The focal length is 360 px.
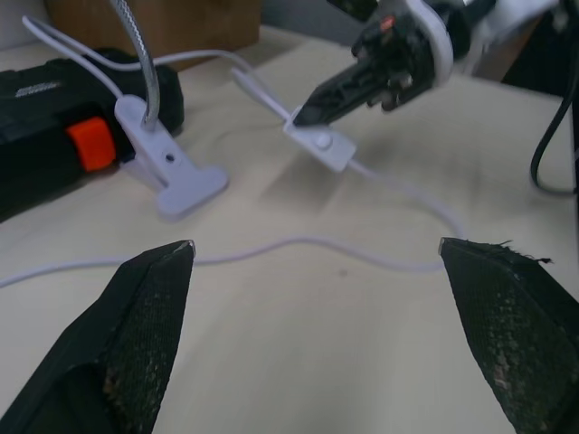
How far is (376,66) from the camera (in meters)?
0.272

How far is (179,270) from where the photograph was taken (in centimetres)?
8.9

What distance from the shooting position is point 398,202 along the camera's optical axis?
13.00 inches

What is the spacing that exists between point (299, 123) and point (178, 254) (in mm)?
212

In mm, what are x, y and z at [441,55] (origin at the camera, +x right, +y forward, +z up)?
(112, 262, 121)

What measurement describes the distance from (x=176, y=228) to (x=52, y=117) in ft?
0.425

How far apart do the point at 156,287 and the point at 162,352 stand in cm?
1.5

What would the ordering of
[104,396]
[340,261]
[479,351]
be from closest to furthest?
1. [104,396]
2. [479,351]
3. [340,261]

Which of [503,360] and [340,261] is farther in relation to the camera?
[340,261]

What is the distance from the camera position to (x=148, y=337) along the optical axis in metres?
0.070

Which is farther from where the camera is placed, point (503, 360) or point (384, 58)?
point (384, 58)

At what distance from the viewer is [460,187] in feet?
1.187

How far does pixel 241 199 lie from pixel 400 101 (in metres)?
0.156

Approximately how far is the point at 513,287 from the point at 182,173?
28.4 cm

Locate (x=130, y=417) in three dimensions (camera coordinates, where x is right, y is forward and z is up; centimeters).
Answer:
(-2.8, 6.2, -3.5)

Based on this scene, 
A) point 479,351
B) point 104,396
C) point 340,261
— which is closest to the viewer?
point 104,396

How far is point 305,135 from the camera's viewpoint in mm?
280

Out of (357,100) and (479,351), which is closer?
(479,351)

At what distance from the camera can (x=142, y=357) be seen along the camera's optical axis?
6.7 cm

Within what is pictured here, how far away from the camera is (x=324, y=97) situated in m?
0.278

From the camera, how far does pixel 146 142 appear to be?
0.302 m

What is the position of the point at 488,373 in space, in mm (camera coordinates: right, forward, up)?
(45, 80, -35)
